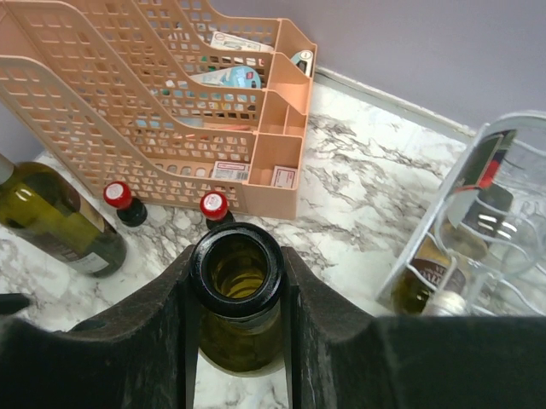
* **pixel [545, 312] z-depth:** 46.7 cm
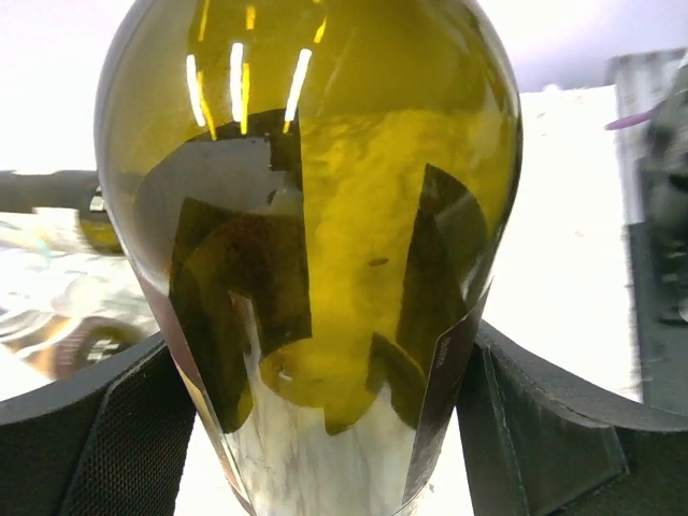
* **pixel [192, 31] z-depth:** 6.4 cm
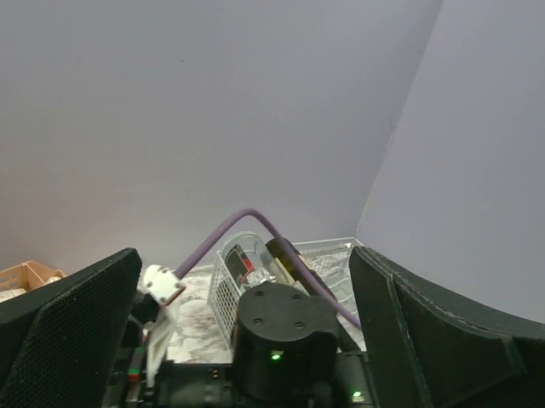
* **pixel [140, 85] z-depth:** 65.4 cm
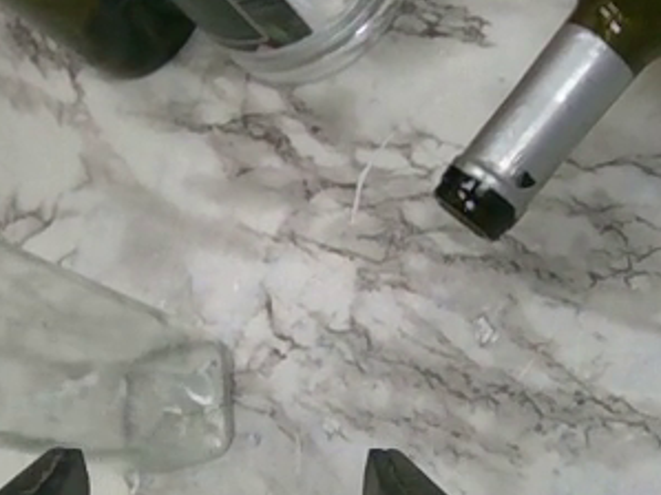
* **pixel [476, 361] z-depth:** 35.3 cm
